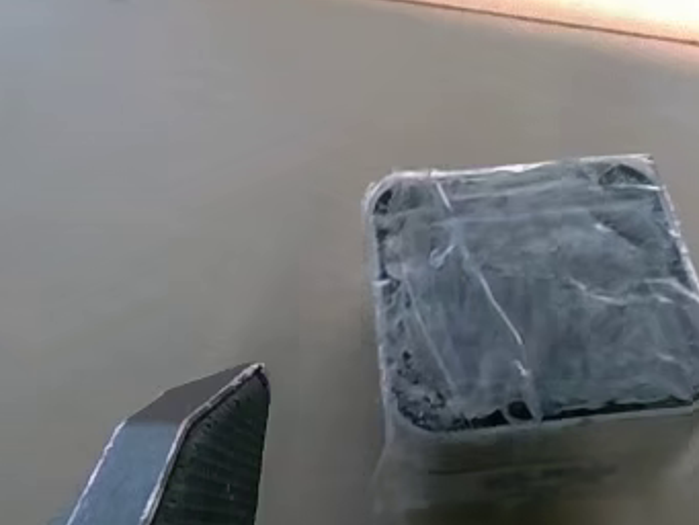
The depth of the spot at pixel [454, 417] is 89 mm.
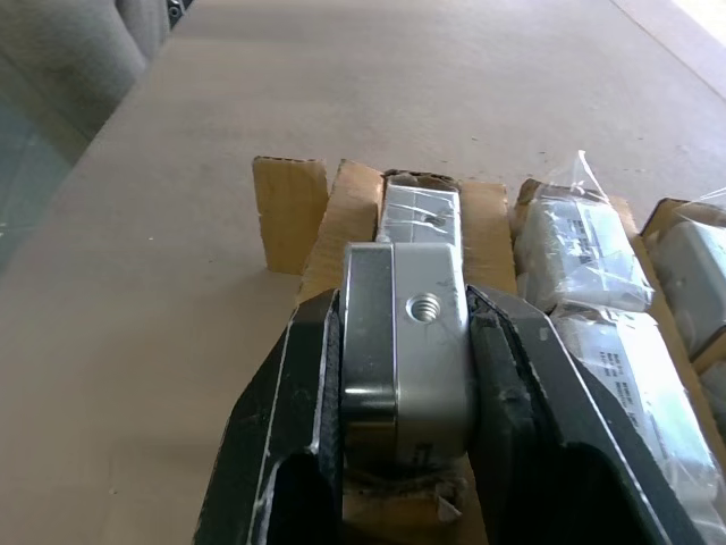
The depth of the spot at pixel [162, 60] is 302 mm.
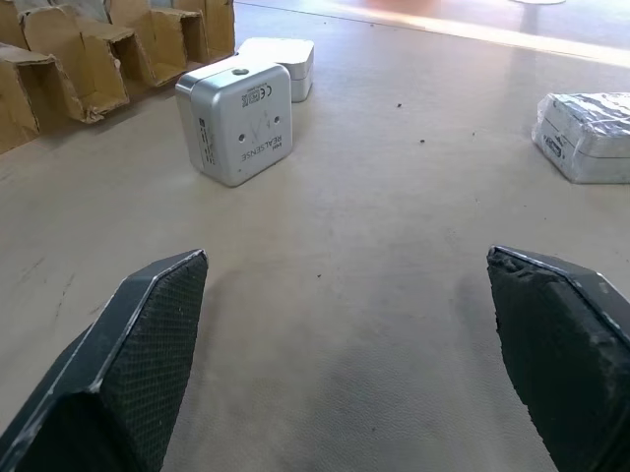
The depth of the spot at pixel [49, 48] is 180 mm.
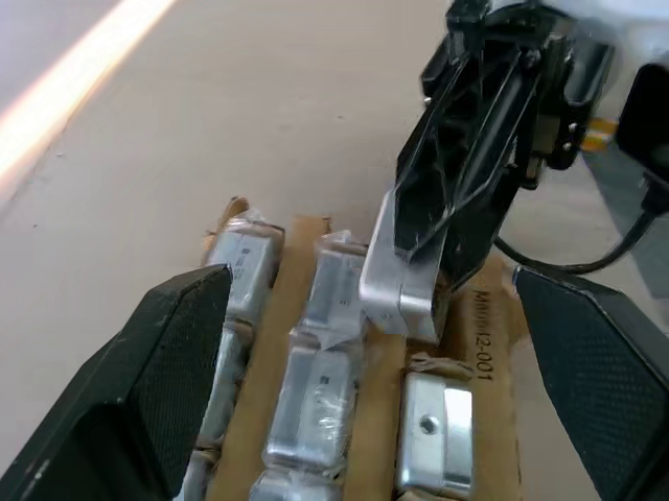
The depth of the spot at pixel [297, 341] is 162 mm.
